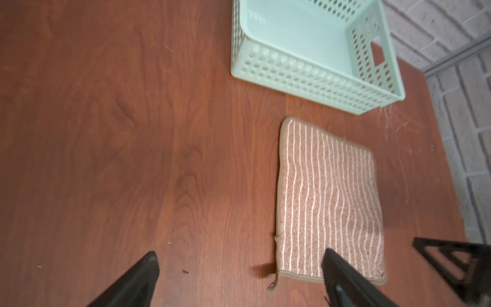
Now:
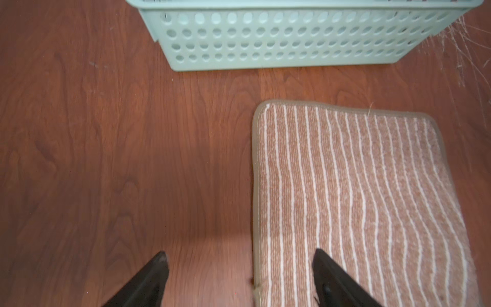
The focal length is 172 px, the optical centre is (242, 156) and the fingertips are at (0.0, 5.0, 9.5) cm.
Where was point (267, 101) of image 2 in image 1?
[290, 117]
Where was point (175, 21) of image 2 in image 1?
[260, 50]
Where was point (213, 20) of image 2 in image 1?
[281, 58]
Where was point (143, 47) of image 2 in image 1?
[208, 49]
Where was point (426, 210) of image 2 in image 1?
[366, 204]
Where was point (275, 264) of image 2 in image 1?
[288, 224]
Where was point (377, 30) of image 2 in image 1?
[352, 92]
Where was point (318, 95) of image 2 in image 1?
[318, 122]
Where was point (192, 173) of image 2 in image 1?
[239, 154]
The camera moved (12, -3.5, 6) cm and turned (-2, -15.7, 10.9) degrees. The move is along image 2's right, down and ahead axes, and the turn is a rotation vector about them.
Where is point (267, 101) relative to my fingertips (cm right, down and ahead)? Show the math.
Match in image 1: (290, 117)
Lens distortion: small
Corrected for the turn = (290, 117) rotated by (2, 15.7, -10.9) degrees = (337, 91)
Shift in x = 337 - 267 = 70 px
Pixels from centre = 337 - 242 = 95 px
Depth = (focal length · move right - pixels from centre · move ahead) / shift = (172 · 12 - 95 · 6) / 70 = (2064 - 570) / 70 = 1494 / 70 = 21.3 cm
Right of the camera ≈ 3.1 cm
Down from the camera ≈ -6.3 cm
Offset = (right, down, depth) - fingertips = (3.1, -6.3, 21.3) - (0.0, 5.0, 9.5) = (3.1, -11.3, 11.8) cm
Between the fingers? no
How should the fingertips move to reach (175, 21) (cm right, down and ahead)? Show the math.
Match in image 1: (260, 50)
Lens distortion: small
Corrected for the turn = (260, 50) rotated by (2, 15.7, -10.9) degrees = (288, 29)
Shift in x = 288 - 175 = 113 px
Pixels from centre = 288 - 242 = 46 px
Depth = (focal length · move right - pixels from centre · move ahead) / shift = (172 · 12 - 46 · 6) / 113 = (2064 - 276) / 113 = 1788 / 113 = 15.8 cm
Right of the camera ≈ -6.1 cm
Down from the camera ≈ -11.6 cm
Offset = (right, down, depth) - fingertips = (-6.1, -11.6, 15.8) - (0.0, 5.0, 9.5) = (-6.1, -16.6, 6.3) cm
Between the fingers? no
